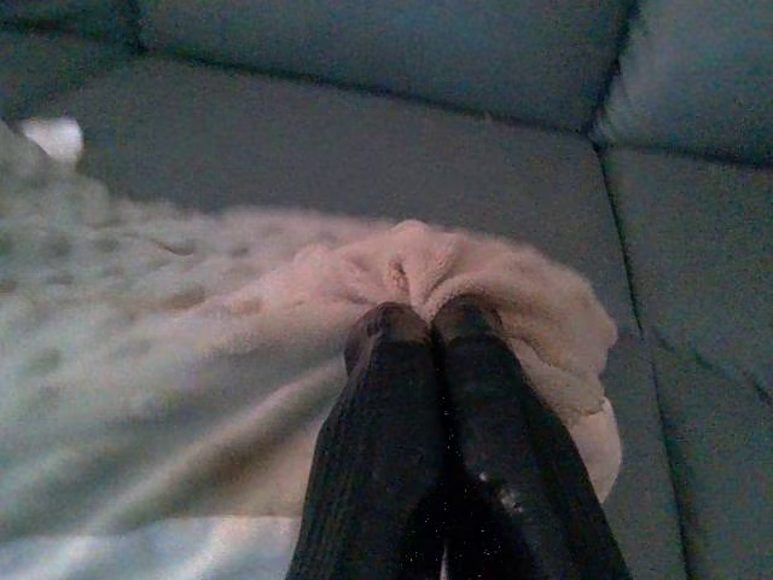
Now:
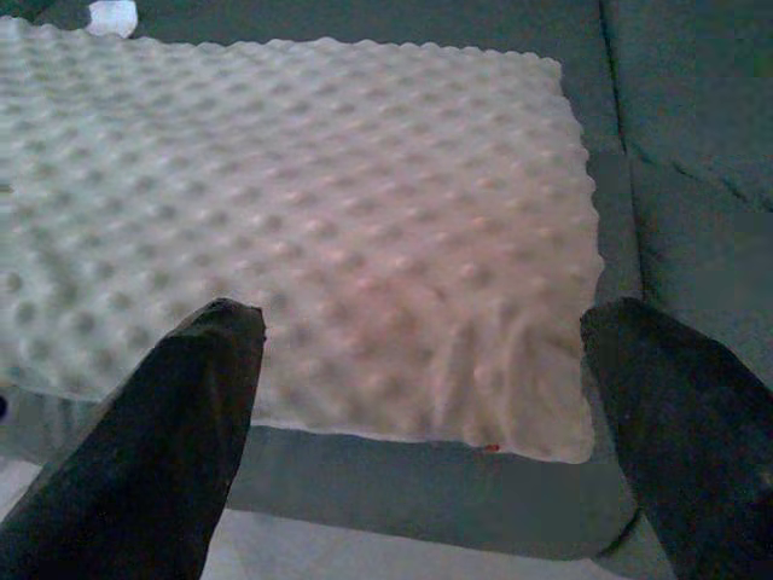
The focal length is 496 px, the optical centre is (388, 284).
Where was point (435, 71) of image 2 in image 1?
hidden
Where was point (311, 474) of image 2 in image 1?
out of view
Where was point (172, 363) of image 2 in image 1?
on the gripper
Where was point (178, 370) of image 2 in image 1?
on the gripper
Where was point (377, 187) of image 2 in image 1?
hidden
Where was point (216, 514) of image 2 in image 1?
on the gripper
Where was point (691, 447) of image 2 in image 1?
on the gripper
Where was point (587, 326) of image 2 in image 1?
on the gripper
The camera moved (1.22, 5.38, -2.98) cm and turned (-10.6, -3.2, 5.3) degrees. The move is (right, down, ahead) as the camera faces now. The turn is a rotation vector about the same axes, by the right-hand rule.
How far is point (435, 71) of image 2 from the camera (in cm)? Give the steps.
In image 1: hidden, so can't triangulate
Estimated depth: about 29.7 cm
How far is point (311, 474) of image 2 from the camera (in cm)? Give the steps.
In image 1: out of view, so can't triangulate
Estimated depth: about 24.9 cm
